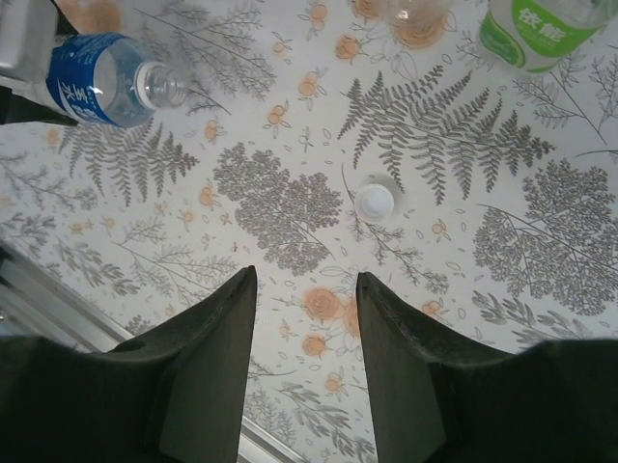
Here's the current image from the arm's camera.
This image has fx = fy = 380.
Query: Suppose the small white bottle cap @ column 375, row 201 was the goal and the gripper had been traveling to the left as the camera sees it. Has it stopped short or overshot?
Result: Overshot.
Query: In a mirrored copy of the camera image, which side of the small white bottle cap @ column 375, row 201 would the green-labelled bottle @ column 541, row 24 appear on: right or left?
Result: Left.
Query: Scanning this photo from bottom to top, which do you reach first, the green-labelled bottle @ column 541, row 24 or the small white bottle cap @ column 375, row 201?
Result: The small white bottle cap.
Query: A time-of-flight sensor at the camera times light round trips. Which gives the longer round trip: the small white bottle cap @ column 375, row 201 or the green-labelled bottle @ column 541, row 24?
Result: The small white bottle cap.
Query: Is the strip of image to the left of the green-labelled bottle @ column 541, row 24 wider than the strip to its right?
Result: Yes.
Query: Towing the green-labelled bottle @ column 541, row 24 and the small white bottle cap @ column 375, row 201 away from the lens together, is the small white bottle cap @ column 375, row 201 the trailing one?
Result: No.
